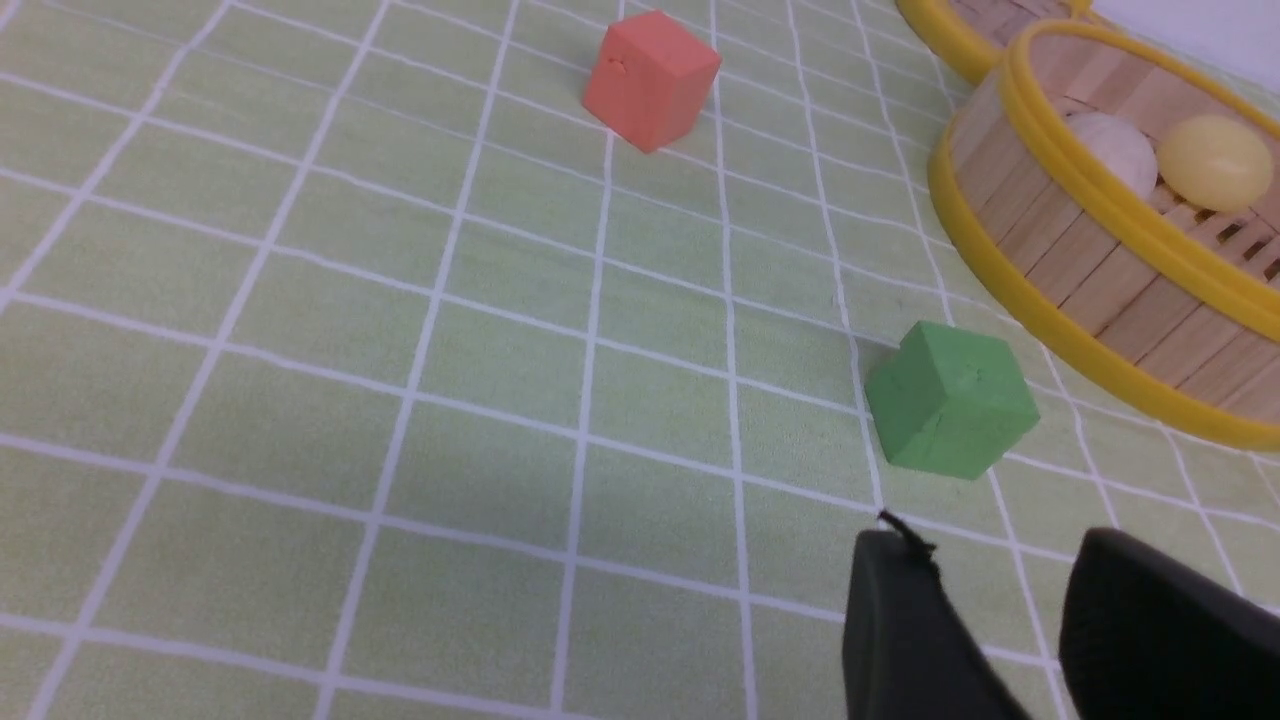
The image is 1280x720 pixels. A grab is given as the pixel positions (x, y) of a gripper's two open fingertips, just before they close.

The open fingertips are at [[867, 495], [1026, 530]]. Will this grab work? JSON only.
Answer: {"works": false, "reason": "misses"}

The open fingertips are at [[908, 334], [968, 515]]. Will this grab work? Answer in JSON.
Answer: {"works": true}

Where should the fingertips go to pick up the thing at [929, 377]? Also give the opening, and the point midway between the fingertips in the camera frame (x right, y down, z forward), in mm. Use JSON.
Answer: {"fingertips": [[821, 380], [1043, 465]], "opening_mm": 83, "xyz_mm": [96, 17, 299]}

